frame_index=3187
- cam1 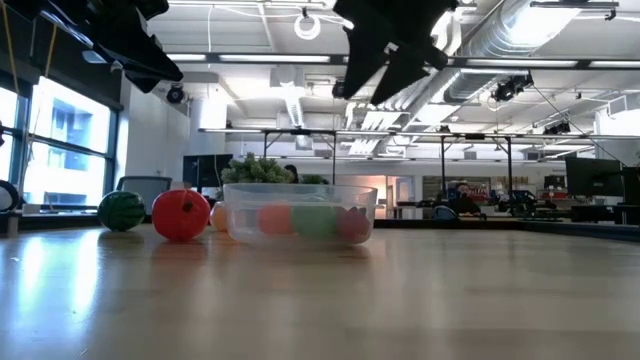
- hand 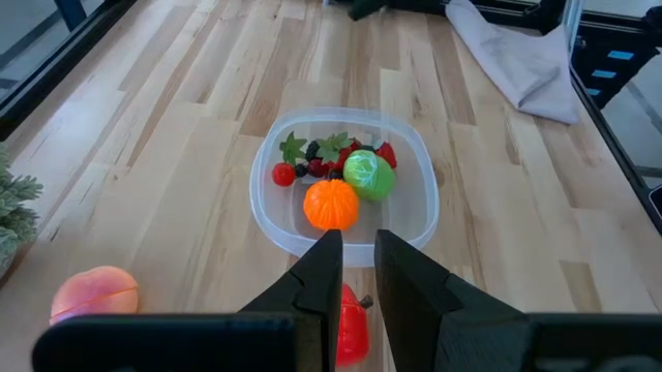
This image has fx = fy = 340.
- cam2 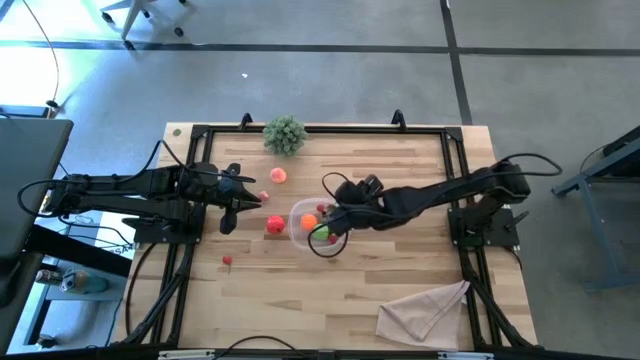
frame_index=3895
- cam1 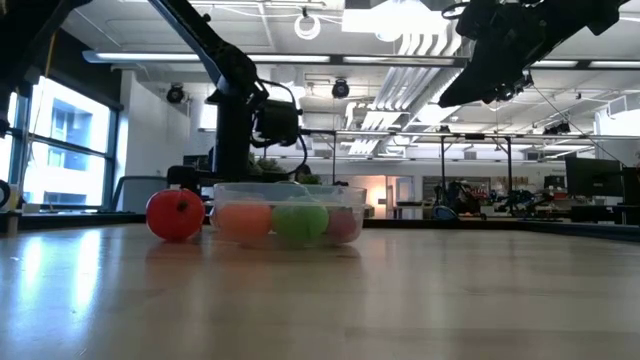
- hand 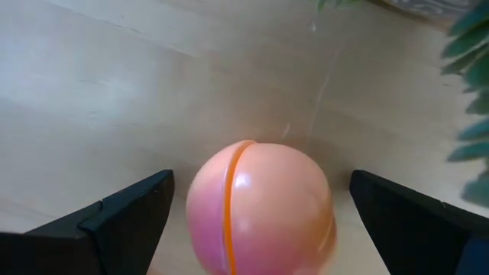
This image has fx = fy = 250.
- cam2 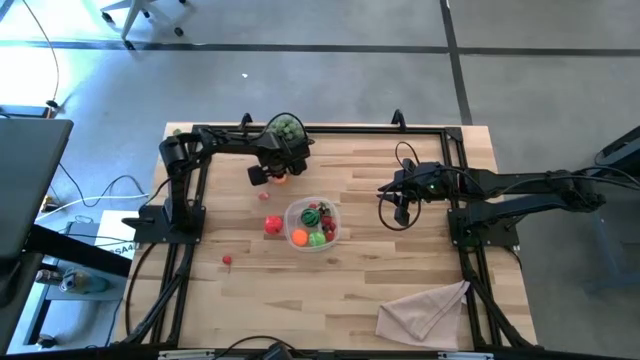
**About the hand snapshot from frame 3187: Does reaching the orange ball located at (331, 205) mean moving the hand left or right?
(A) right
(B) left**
(B)

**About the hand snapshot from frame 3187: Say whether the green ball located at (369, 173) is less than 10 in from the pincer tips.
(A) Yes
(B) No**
(A)

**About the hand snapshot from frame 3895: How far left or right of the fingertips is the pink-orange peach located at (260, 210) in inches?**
left by 0.2 in

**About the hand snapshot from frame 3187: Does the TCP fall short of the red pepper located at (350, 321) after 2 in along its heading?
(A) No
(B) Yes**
(B)

